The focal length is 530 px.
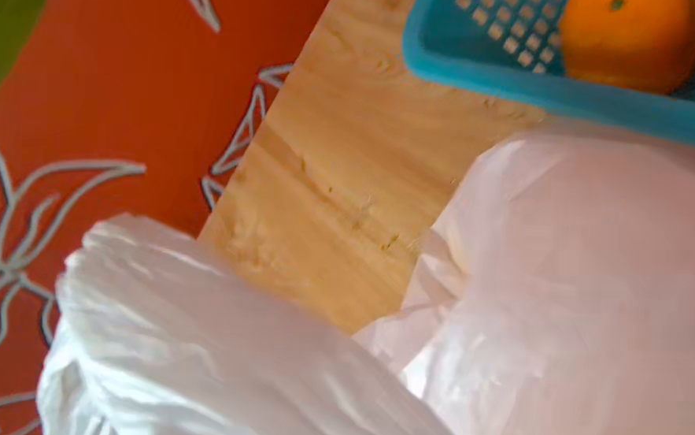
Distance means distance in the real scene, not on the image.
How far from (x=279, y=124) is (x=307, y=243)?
155 mm

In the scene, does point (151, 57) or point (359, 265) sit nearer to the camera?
point (359, 265)

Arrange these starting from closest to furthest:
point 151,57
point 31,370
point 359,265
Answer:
point 359,265 → point 151,57 → point 31,370

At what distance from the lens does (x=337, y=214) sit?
1.498 feet

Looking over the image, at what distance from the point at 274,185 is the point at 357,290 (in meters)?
0.18

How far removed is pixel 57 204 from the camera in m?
0.59

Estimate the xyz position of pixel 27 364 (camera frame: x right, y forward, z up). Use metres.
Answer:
(-0.341, 0.641, -0.151)

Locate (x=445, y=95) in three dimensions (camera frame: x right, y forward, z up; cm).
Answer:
(7.9, 40.7, 8.9)

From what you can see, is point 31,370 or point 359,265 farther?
point 31,370

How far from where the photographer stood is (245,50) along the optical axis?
620 millimetres

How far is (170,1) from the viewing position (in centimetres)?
56.9

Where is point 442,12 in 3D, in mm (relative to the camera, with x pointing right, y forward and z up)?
(54, 290, 106)

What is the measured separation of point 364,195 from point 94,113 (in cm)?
30.5

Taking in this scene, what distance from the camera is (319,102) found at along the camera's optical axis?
0.54 metres

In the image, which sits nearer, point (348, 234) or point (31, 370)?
point (348, 234)

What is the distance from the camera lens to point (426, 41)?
286 millimetres

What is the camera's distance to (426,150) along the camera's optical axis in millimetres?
402

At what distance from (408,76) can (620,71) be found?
8.46 inches

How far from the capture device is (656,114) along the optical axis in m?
0.17

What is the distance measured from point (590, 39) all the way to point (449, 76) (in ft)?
0.27

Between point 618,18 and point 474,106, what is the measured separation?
0.14 meters

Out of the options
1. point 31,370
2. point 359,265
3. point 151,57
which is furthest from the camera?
point 31,370

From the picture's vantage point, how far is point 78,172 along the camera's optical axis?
59.0 cm
